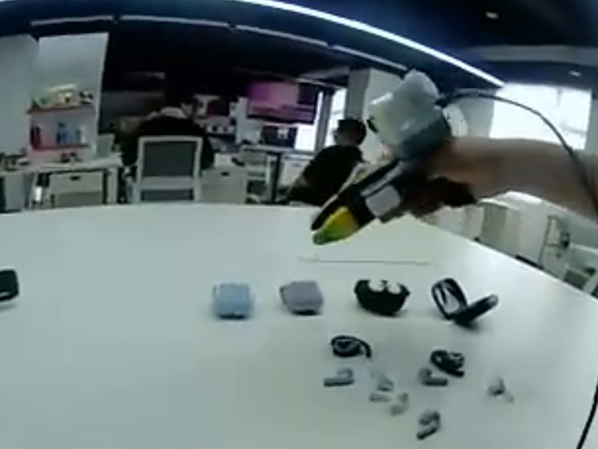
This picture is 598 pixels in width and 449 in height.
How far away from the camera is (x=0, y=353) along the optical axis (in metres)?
0.320

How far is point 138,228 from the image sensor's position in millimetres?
867

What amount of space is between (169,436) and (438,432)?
0.705 feet

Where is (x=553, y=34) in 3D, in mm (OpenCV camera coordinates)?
(2623, -2241, 3506)

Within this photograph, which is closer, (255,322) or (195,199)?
(255,322)

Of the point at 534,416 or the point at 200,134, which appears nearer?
the point at 534,416

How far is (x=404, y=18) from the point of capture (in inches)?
168.68

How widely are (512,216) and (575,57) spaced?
2104 mm

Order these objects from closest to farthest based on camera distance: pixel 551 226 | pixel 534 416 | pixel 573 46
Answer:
pixel 534 416, pixel 573 46, pixel 551 226

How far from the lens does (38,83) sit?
3.283m

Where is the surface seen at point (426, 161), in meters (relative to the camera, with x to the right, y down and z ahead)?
(0.124, -0.066, 0.397)

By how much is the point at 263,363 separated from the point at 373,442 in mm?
136

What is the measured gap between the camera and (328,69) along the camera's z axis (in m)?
6.723

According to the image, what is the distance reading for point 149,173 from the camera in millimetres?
2688

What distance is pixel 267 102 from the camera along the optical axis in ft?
11.291

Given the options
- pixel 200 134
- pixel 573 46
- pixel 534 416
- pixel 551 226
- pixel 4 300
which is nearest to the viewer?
pixel 534 416

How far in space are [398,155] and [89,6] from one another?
502.9cm

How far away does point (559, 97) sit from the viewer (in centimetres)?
450.1

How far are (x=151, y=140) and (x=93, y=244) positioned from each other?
2.090m

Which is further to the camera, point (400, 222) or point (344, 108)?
point (344, 108)

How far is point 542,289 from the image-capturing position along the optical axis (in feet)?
2.695

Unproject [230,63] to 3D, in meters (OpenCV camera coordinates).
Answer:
(-1.025, -2.540, 6.045)

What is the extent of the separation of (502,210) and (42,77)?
5015mm
